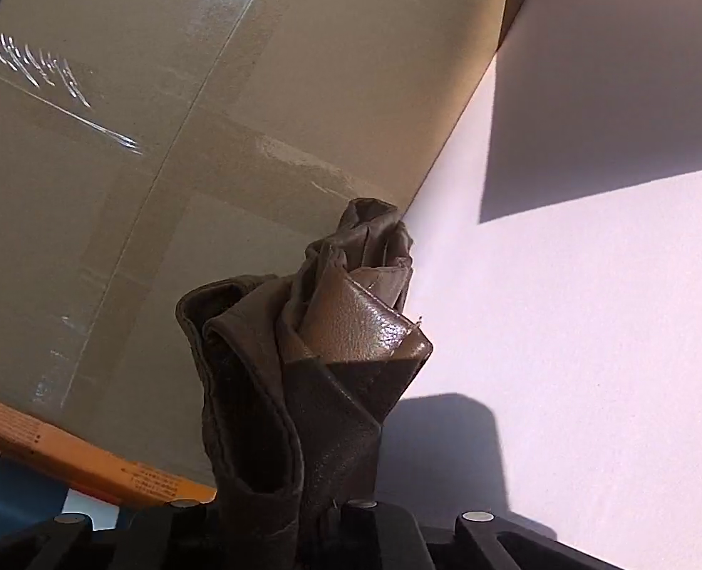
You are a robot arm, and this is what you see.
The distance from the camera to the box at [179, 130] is 263 mm.
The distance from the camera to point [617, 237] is 144 mm.
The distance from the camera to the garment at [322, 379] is 93 mm.
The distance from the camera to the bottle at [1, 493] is 265 mm.
